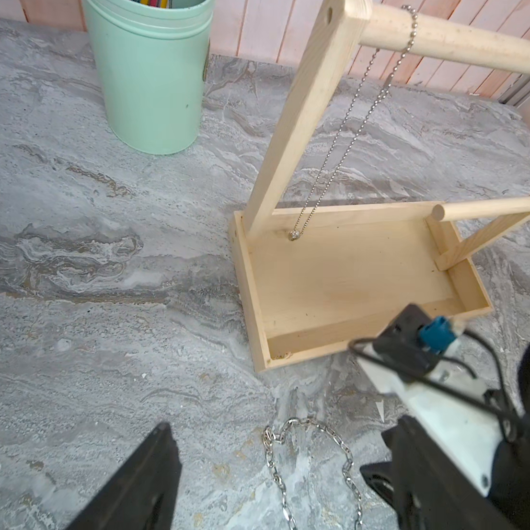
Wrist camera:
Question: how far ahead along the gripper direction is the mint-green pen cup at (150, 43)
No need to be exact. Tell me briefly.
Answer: Roughly 243 mm ahead of the tips.

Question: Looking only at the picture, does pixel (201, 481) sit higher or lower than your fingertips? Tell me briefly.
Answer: In the picture, pixel (201, 481) appears lower than the fingertips.

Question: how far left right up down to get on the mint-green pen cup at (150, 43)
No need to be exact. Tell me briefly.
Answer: Roughly 109 mm left and 109 mm up.

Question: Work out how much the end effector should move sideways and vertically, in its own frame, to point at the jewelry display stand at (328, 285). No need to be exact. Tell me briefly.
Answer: Move 52 mm right and 116 mm down.

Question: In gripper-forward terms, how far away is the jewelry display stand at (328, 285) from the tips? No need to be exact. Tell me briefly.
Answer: Close to 252 mm.

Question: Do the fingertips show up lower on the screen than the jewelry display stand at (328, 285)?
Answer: Yes.

